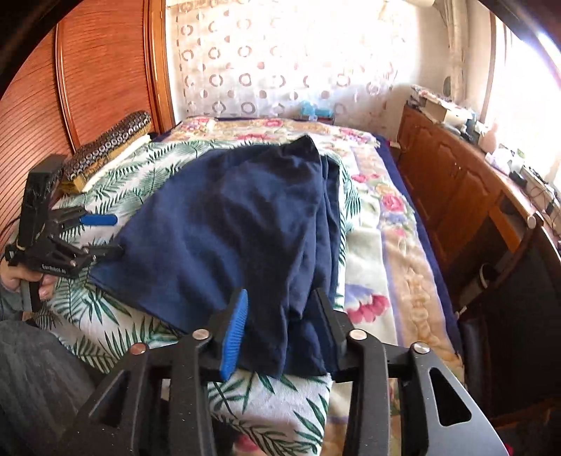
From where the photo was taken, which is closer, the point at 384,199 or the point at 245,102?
the point at 384,199

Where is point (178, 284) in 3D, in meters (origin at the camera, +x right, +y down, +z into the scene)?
(-0.096, 0.042, 0.190)

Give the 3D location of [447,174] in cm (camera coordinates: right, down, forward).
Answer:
(108.6, -43.0, 106.2)

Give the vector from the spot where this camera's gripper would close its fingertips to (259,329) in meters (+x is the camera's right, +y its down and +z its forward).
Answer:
(-0.018, 0.039, 0.047)

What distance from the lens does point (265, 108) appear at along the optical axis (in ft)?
6.286

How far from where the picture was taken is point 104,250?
7.76 inches

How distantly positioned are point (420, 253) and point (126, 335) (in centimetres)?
75.0

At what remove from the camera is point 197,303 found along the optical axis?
0.184 m

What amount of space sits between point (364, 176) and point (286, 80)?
1.489 m

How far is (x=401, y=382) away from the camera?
6.2 centimetres

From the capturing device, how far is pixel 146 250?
211 mm

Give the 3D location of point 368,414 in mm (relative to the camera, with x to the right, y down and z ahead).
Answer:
(24, 46, 41)

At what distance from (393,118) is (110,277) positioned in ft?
7.802

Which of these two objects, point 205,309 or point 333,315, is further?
point 205,309

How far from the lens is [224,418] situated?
0.441 ft

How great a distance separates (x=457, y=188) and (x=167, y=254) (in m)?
1.444

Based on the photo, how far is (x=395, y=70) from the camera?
1.347m

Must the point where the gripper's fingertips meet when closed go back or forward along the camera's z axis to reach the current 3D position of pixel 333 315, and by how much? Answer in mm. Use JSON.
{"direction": "back", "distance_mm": 39}

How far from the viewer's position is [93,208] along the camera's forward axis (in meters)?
0.314

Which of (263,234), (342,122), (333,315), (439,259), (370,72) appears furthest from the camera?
(342,122)

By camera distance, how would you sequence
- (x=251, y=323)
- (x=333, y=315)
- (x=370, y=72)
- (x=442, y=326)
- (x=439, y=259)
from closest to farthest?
(x=333, y=315), (x=251, y=323), (x=442, y=326), (x=439, y=259), (x=370, y=72)

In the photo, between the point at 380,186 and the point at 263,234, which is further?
the point at 380,186

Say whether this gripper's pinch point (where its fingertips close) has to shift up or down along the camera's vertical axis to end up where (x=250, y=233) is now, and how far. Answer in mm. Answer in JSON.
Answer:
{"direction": "up", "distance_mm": 44}

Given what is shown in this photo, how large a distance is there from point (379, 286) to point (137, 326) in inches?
20.96

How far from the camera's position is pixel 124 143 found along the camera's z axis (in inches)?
16.87

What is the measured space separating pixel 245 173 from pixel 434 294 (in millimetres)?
583

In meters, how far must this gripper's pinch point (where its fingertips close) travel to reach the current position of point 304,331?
0.062
